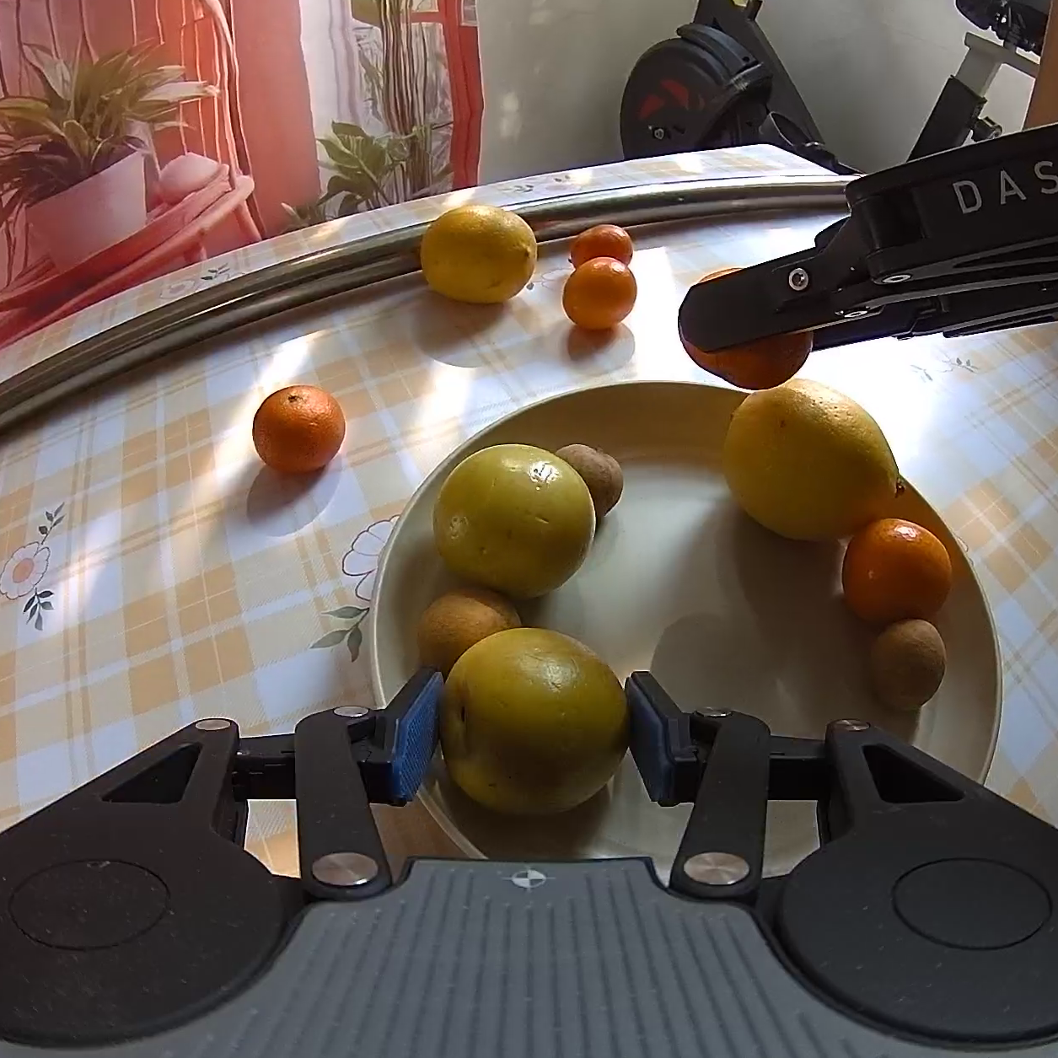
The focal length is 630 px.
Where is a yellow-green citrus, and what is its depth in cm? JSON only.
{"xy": [533, 718], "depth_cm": 12.2}
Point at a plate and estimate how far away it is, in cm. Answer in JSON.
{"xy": [964, 722], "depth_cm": 15.4}
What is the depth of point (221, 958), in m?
0.04
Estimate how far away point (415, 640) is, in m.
0.17
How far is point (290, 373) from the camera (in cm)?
29.1
